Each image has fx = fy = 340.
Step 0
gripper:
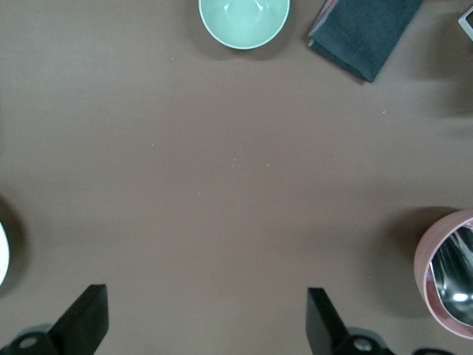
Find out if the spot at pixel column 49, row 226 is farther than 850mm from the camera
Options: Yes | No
No

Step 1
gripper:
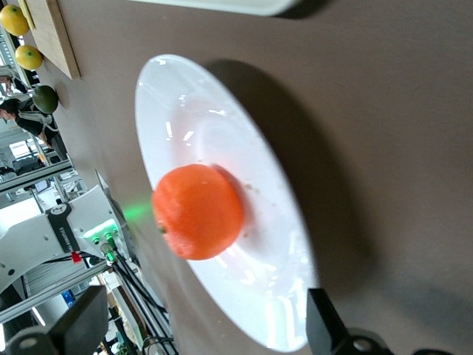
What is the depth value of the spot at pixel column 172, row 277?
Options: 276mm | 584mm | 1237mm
584mm

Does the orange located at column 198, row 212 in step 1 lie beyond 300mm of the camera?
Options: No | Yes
No

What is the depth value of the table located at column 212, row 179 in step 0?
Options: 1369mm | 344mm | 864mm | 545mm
545mm

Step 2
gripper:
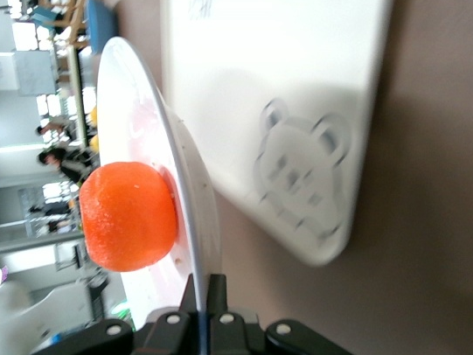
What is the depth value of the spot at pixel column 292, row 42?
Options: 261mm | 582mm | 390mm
261mm

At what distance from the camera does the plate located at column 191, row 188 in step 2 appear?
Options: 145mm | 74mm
145mm

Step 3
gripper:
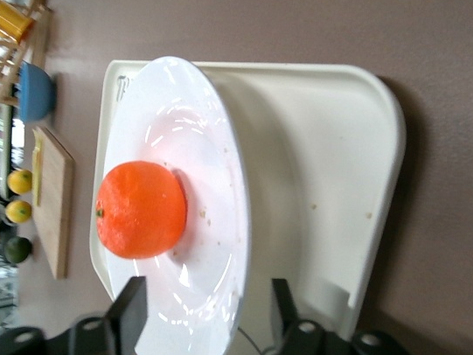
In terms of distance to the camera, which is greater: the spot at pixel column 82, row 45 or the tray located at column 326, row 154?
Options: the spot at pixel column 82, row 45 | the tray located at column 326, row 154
the spot at pixel column 82, row 45

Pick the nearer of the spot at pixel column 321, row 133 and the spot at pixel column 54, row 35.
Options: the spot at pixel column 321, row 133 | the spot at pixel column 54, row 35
the spot at pixel column 321, row 133

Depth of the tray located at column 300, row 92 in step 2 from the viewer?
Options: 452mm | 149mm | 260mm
260mm

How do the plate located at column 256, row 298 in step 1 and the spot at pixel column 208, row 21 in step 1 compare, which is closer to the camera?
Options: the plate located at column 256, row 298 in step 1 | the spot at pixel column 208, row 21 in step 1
the spot at pixel column 208, row 21 in step 1

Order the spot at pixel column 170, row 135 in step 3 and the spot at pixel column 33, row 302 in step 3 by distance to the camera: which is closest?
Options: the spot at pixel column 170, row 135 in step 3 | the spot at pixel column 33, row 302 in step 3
the spot at pixel column 170, row 135 in step 3

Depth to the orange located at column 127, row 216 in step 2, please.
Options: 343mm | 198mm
198mm

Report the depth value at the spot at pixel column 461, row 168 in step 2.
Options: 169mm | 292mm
169mm

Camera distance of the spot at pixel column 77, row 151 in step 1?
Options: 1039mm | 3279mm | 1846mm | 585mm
1039mm

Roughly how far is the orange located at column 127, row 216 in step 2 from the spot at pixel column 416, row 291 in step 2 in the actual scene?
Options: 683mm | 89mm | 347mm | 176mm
176mm

